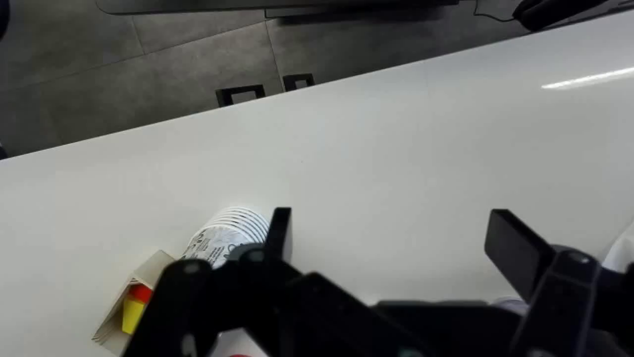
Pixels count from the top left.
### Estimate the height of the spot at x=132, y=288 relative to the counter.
1.7 inches

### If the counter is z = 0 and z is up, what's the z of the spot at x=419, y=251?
0.0 inches

